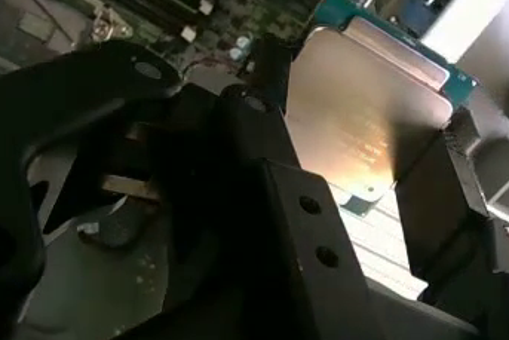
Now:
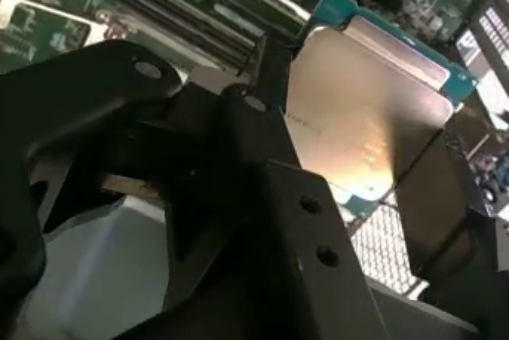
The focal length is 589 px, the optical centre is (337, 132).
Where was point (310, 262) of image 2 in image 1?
on the gripper
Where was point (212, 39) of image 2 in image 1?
out of view
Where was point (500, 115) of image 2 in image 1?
hidden
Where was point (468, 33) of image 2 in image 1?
out of view
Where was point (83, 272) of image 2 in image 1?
out of view
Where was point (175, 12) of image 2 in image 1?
out of view
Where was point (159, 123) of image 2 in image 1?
on the gripper
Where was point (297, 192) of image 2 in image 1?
on the gripper
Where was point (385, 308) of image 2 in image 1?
on the gripper
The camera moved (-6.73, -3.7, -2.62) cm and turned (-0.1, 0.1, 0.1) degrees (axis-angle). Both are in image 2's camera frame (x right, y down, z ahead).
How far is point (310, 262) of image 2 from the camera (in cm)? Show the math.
Match in image 1: it moves with the camera, so can't triangulate
Depth by eye: about 7.5 cm
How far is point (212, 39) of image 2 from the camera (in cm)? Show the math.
Match in image 1: out of view, so can't triangulate
Depth by eye: about 36.9 cm
